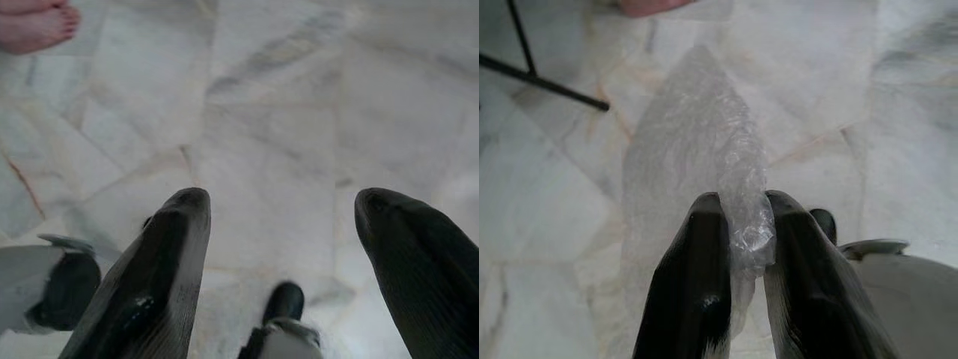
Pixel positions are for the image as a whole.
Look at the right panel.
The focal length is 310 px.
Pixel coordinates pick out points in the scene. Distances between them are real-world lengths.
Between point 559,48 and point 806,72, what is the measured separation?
67.6cm

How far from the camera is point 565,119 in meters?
0.831

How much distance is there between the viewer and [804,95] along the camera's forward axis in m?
0.679

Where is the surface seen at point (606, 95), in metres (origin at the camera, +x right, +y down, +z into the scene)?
(-0.297, -0.221, 0.813)

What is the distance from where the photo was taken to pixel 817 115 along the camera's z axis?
2.181ft

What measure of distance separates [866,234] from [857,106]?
269 mm

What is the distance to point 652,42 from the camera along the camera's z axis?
814 mm

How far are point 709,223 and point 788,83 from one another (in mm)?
681

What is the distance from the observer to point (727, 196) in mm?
85

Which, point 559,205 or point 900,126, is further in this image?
point 559,205

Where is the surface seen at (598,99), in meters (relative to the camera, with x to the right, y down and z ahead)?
(-0.312, -0.208, 0.800)

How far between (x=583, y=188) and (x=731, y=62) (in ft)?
1.576

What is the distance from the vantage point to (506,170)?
853 mm

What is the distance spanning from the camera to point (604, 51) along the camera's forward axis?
2.738ft

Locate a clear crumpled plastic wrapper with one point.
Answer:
(696,157)

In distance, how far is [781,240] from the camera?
2.73 inches

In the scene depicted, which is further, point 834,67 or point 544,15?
point 544,15

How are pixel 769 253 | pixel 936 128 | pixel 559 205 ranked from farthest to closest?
pixel 559 205 → pixel 936 128 → pixel 769 253
